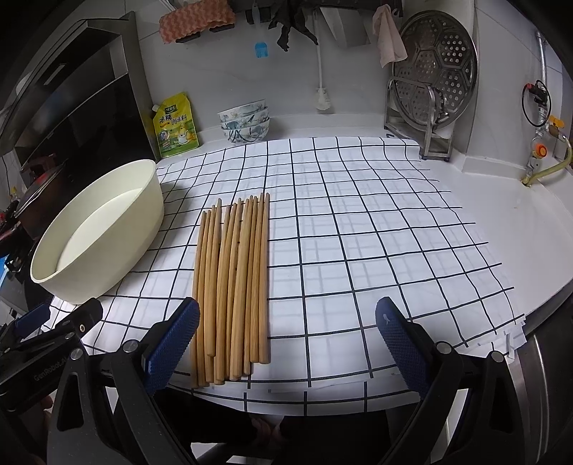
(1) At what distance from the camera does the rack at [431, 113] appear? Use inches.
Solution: 12.2
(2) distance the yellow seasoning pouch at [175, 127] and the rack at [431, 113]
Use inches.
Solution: 25.0
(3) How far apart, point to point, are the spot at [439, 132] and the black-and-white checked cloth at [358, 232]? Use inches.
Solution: 12.2
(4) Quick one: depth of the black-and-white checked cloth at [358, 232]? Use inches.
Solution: 9.9
